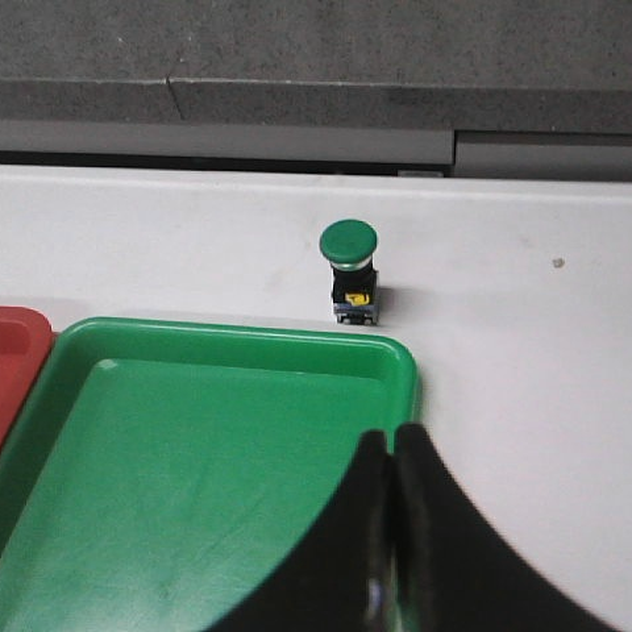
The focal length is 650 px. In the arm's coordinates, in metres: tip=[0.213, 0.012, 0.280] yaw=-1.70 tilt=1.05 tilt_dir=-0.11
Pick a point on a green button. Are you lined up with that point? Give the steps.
Green button: at (348, 240)
Spot straight below the gripper: below the image
Gap right in the image ≈ -0.039 m
Gap up in the image ≈ 0.250 m
Image right, in the arm's axes = (cos(yaw), sin(yaw)) = (cos(-1.70), sin(-1.70)) = (-0.129, -0.992)
Image up, in the arm's axes = (-sin(yaw), cos(yaw)) = (0.992, -0.129)
Move = gap right · image right + gap up · image up = -0.039 · (-0.129, -0.992) + 0.250 · (0.992, -0.129) = (0.253, 0.006) m
Goal = tip + move = (0.213, 0.012) + (0.253, 0.006) = (0.466, 0.018) m
Distance to move = √(0.253² + 0.006²) = 0.253 m
Lined up (within 0.02 m)? 0.253 ≥ 0.02, so no
